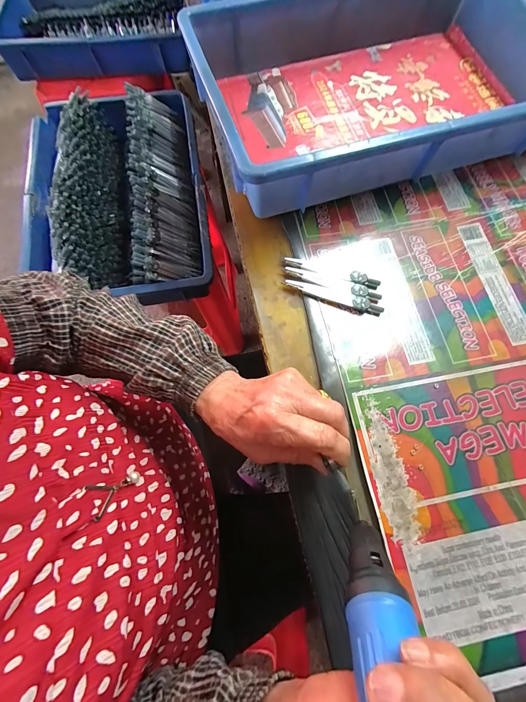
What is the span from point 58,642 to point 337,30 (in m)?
0.728

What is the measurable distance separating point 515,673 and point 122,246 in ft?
2.236

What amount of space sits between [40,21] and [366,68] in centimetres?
83.6

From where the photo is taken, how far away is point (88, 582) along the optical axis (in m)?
0.195

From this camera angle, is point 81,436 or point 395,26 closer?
point 81,436

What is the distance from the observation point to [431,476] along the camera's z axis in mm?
266

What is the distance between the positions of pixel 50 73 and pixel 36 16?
15.8cm

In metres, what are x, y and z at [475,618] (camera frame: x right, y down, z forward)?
(0.171, 0.215, 0.233)

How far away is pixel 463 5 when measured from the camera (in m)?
0.428

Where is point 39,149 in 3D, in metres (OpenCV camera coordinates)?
(-0.435, -0.391, 0.563)

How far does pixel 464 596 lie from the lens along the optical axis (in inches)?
9.38

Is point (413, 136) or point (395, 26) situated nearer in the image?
point (413, 136)

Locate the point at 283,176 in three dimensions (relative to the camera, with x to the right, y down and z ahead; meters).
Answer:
(0.020, -0.170, 0.282)

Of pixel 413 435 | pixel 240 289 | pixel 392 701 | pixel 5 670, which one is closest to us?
pixel 392 701

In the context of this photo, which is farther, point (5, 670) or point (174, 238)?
point (174, 238)

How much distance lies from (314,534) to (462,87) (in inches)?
24.22

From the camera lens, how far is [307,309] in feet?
1.042

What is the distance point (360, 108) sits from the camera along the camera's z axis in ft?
1.321

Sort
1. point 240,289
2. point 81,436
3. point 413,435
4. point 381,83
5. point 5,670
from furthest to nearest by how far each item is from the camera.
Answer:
point 240,289 → point 381,83 → point 413,435 → point 81,436 → point 5,670

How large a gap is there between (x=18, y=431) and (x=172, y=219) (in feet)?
1.305

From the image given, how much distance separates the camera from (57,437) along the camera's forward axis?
0.737 feet

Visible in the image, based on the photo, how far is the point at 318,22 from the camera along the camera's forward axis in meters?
0.402

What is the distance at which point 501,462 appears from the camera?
27.0 centimetres
